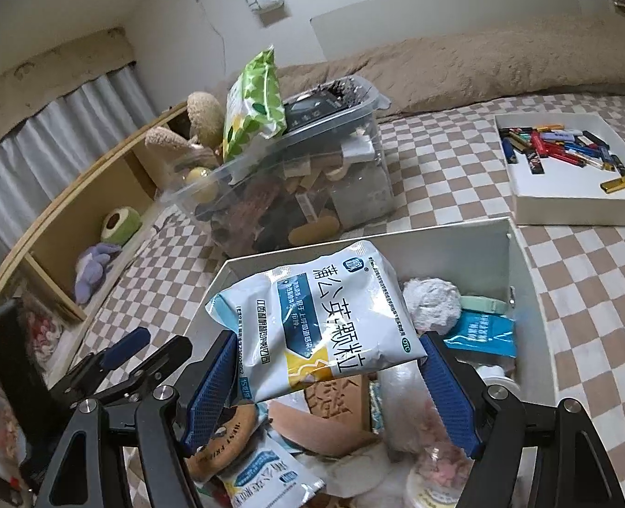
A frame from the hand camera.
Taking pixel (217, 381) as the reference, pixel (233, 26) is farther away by 78.8 cm.
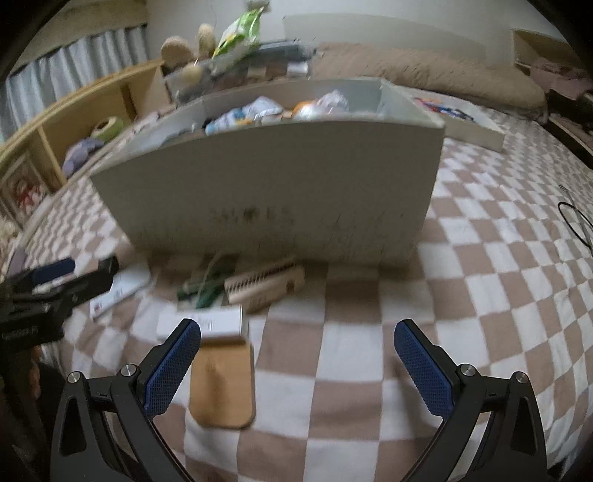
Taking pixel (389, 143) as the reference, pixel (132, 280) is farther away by 8.4 cm.
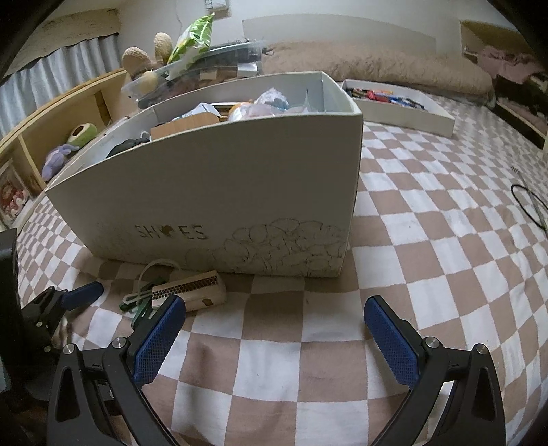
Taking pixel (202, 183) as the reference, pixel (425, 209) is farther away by 8.1 cm.
